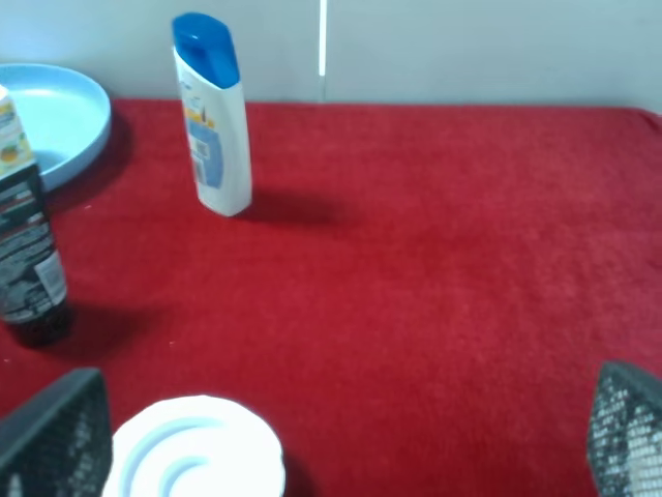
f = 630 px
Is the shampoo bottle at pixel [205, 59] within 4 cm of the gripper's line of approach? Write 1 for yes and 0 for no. 0
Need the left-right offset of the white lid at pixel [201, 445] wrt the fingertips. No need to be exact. left by 7 cm
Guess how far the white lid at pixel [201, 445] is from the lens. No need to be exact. about 37 cm
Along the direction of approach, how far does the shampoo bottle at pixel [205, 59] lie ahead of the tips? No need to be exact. about 36 cm
